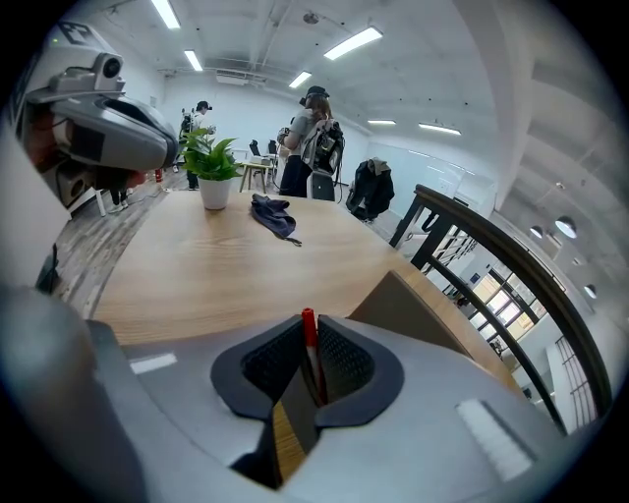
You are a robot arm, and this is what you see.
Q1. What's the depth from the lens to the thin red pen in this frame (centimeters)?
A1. ~10.0 centimeters.

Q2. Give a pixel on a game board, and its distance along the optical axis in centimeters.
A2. This photo doesn't show any game board.

